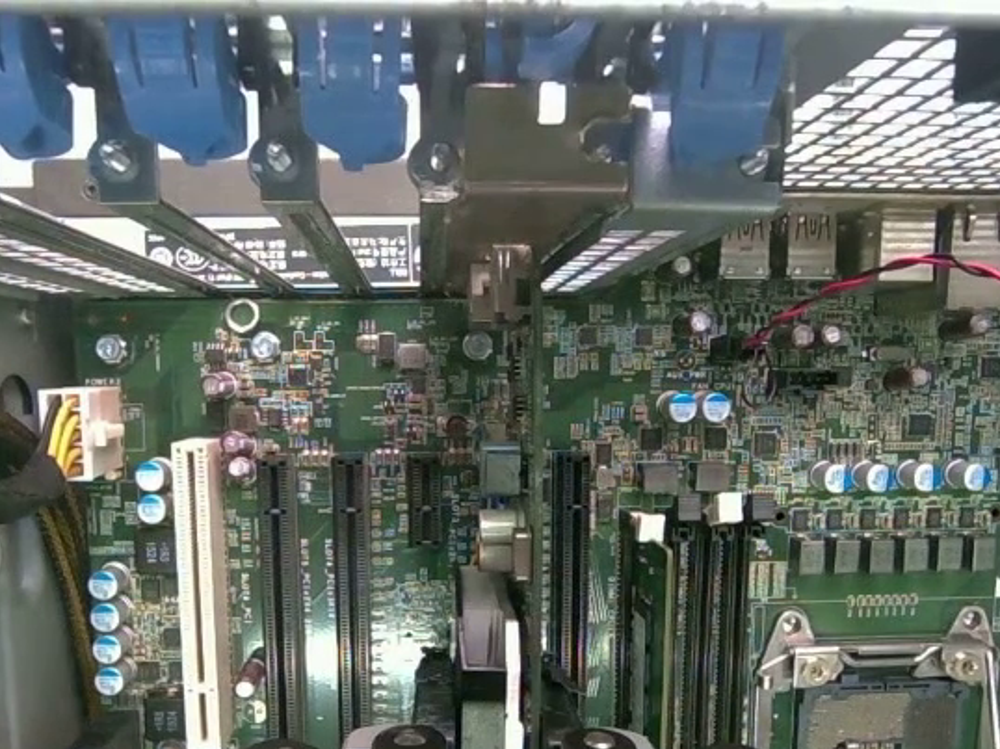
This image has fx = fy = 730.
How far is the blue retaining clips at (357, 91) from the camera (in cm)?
8.2
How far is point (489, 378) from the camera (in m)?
0.205
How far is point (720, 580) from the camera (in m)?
0.212
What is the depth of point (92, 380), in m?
0.200
